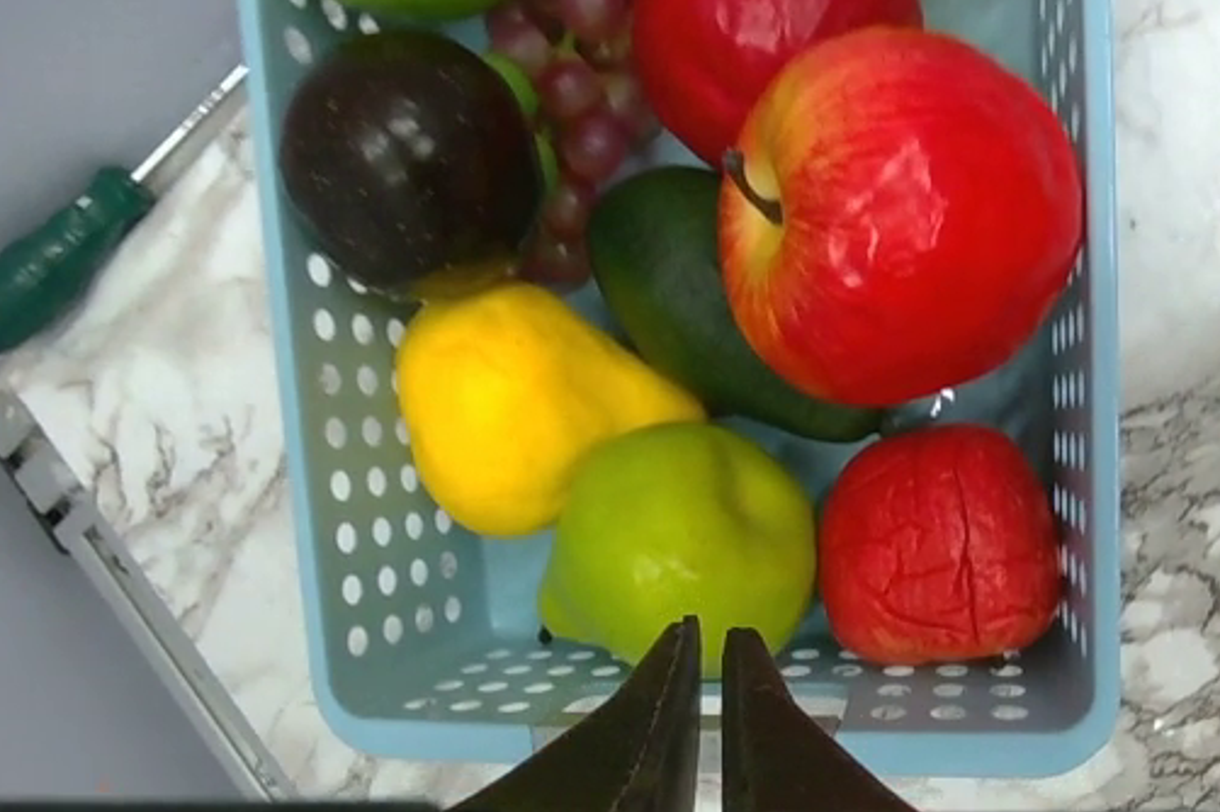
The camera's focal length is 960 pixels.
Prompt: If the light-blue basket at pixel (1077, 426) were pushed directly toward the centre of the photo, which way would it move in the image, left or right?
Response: Left

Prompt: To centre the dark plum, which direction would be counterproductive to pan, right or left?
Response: Right

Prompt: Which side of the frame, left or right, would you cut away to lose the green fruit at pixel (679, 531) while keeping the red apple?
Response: Left

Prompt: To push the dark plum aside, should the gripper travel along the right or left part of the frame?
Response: Left

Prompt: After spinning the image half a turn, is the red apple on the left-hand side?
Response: Yes

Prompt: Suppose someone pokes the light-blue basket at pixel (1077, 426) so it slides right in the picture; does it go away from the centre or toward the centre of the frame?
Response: Away from the centre

